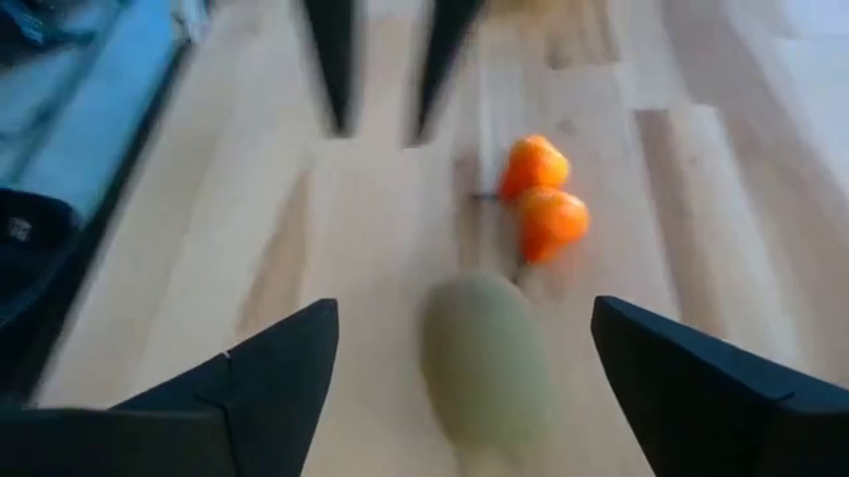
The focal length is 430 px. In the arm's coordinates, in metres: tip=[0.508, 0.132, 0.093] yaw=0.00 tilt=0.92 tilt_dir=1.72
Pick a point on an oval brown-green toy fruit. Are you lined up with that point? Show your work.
Oval brown-green toy fruit: pixel (490, 357)
Going straight down, the gripper lands at: (498, 390)
Offset right in the image ≈ -0.003 m
Offset up in the image ≈ 0.014 m
Image right, in the arm's axes = (cos(yaw), sin(yaw)) = (cos(0.00), sin(0.00)) = (1.000, 0.000)
Image up, in the arm's axes = (-sin(yaw), cos(yaw)) = (0.000, 1.000)
Move = offset right × image right + offset up × image up = -0.003 × (1.000, 0.000) + 0.014 × (0.000, 1.000) = (-0.003, 0.014) m
Goal = tip + move = (0.508, 0.132) + (-0.003, 0.014) = (0.505, 0.146) m
Length of the move = √((-0.003)² + 0.014²) = 0.014 m
Lined up (within 0.02 m)? 0.014 < 0.02, so yes
